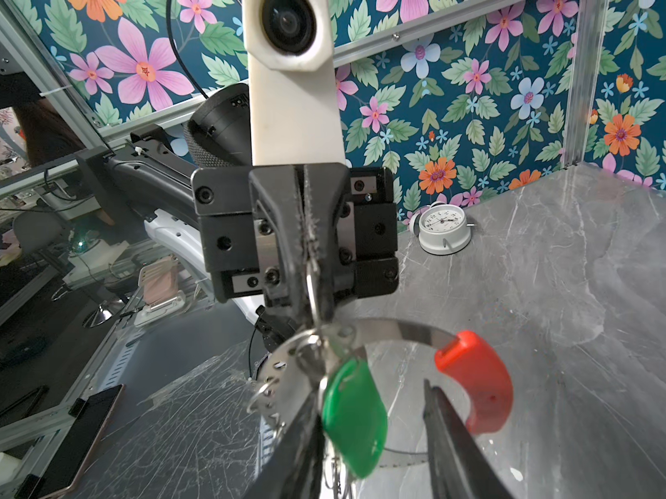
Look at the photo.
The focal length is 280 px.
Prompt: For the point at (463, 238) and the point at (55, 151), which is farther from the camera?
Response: point at (55, 151)

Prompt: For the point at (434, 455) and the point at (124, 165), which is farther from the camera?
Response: point at (124, 165)

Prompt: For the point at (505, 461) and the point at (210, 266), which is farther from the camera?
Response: point at (505, 461)

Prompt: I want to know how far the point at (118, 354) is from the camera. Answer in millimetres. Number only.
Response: 734

